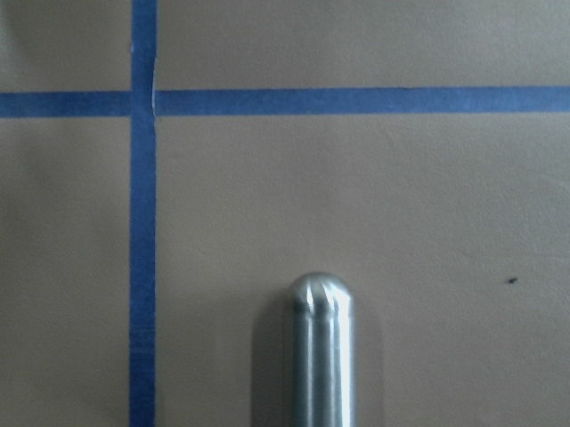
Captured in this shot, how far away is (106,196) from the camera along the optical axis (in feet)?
0.510

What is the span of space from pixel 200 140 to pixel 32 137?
0.064m

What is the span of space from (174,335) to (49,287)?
0.166ft

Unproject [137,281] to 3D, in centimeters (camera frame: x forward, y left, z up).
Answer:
(15.5, 5.5, -2.5)

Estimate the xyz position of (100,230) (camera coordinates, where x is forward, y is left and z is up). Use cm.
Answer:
(15.5, 6.9, -0.6)

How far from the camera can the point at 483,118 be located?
15.3 cm

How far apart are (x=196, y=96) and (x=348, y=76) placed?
5.7 cm

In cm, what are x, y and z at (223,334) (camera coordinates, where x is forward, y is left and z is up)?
(15.3, 2.3, -4.4)

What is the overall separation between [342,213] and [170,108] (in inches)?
2.98

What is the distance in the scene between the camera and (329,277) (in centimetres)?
14.2

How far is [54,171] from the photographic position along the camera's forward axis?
15.6 centimetres

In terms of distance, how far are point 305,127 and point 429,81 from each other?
0.049 metres

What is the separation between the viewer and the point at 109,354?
15.4cm

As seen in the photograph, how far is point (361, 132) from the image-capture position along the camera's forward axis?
0.154 m

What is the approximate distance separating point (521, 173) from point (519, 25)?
0.055 metres

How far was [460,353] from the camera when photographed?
15.1cm

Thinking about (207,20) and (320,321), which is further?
(207,20)

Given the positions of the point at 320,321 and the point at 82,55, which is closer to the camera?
the point at 320,321

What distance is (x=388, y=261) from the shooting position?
0.500 ft

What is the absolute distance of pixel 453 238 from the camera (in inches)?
5.99
